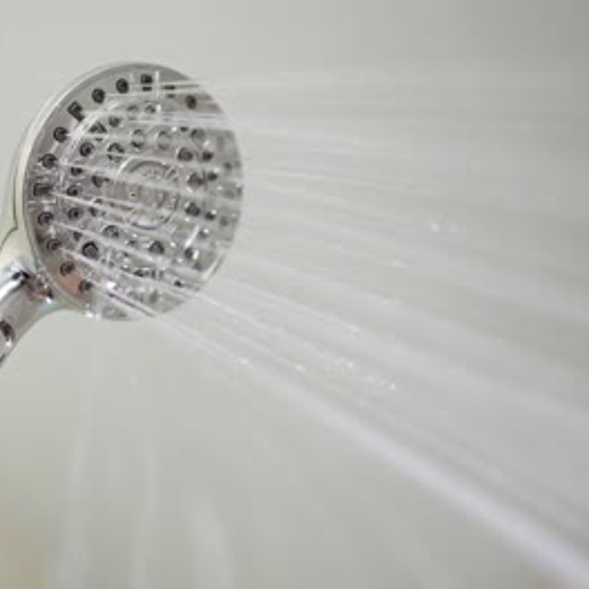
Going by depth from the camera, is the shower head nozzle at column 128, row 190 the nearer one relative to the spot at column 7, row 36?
yep

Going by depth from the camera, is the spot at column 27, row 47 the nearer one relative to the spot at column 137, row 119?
nope

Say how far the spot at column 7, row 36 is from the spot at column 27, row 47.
1.3cm

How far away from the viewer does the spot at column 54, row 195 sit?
54.5cm

